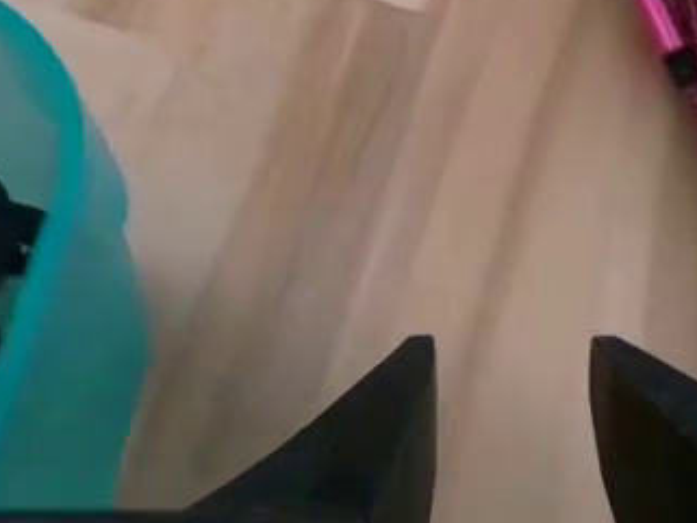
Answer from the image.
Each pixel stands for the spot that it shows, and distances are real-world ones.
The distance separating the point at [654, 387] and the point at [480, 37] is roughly 3.5 in.
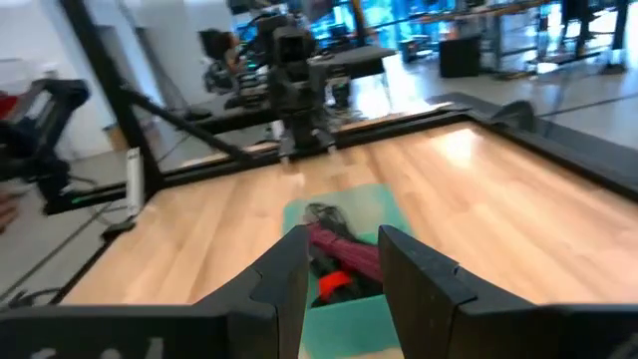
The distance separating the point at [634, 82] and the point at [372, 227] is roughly 158.8 in.
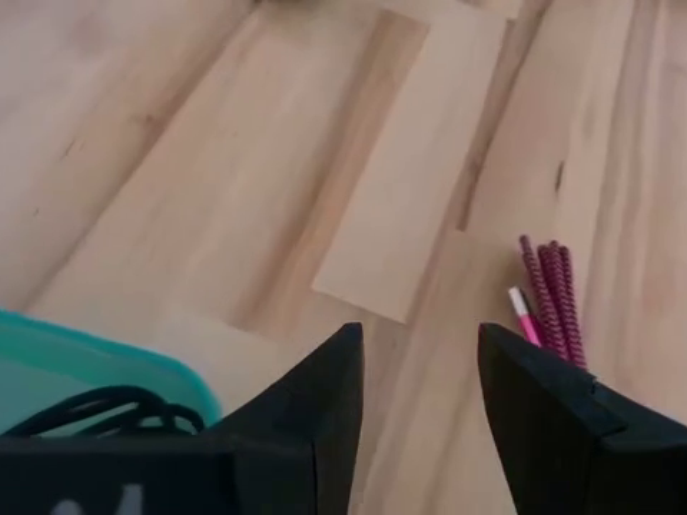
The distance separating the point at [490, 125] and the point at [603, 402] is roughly 7.7 in.
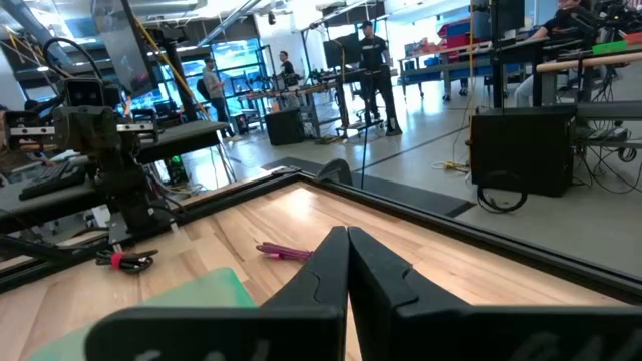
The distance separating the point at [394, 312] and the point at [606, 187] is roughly 109.6 in.
